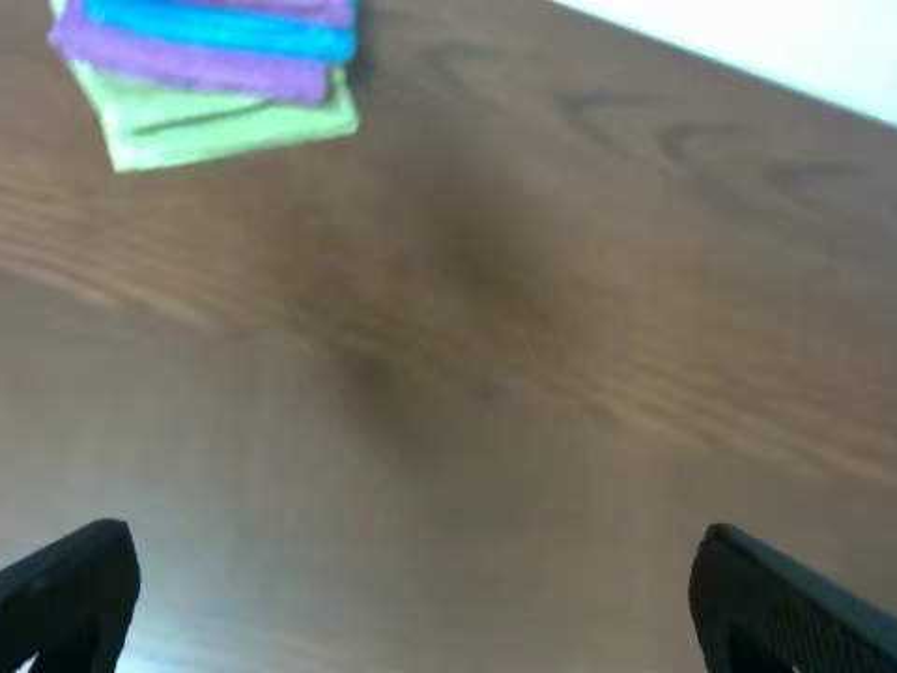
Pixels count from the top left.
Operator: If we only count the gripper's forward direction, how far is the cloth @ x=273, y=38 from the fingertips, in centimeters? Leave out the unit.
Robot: 30.2
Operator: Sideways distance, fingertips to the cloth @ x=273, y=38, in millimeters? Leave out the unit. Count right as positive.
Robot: -75
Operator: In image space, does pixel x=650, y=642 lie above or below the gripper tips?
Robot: below
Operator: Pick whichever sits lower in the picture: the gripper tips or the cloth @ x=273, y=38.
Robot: the gripper tips
